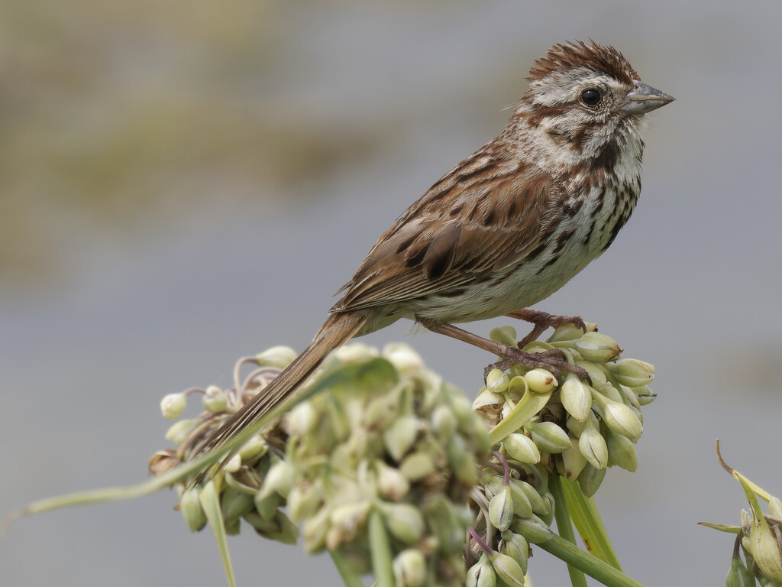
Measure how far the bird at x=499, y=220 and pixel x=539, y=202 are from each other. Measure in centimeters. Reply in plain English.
As the crow flies, the bird at x=499, y=220 to pixel x=539, y=202 is 1.1 cm.
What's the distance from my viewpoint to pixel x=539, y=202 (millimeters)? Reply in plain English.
Relative to the camera, pixel x=539, y=202 sits at a depth of 339 mm.
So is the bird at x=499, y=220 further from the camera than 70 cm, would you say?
No
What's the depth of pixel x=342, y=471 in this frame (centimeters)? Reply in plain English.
From where the picture was taken, pixel x=342, y=471 is about 16.5 cm away.
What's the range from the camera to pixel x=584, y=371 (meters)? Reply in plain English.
Pixel x=584, y=371 is at a depth of 0.238 m.
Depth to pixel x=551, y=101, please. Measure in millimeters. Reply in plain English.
The range from the camera to pixel x=551, y=101 is 349 mm.
